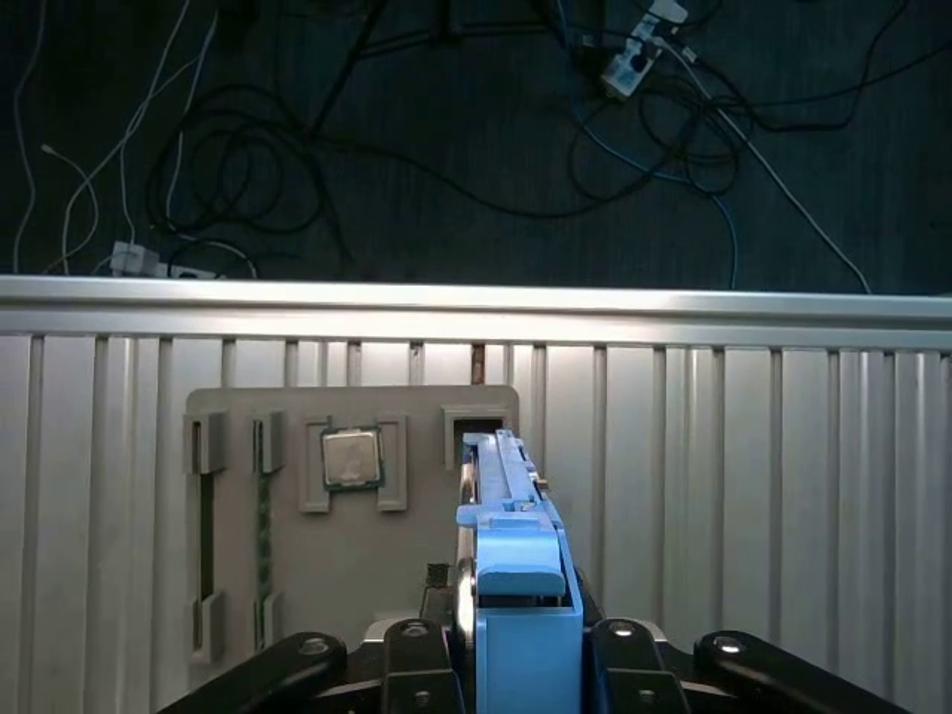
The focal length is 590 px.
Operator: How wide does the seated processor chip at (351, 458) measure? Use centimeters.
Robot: 3.4 centimeters.
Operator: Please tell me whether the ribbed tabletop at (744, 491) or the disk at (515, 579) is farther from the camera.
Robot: The ribbed tabletop.
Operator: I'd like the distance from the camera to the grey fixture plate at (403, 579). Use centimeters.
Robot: 36.5 centimeters.
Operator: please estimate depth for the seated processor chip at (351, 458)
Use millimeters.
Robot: 355 millimeters.
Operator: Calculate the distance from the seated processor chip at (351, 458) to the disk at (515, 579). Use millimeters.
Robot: 256 millimeters.
